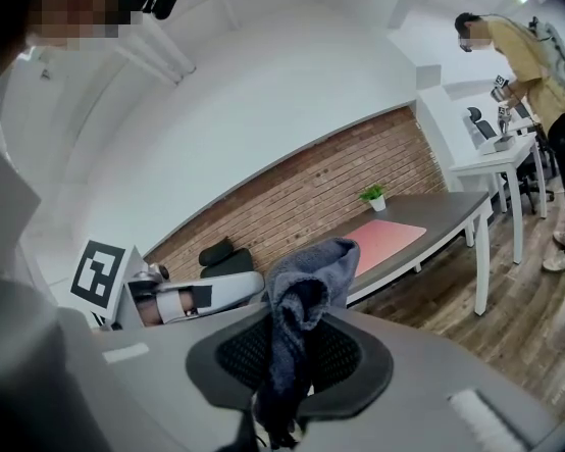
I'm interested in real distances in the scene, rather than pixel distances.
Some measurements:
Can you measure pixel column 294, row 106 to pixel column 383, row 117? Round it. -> 80 cm
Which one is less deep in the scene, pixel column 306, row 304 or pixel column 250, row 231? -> pixel column 306, row 304
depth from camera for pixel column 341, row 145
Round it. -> 111 cm
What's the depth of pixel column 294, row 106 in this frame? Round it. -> 98 cm
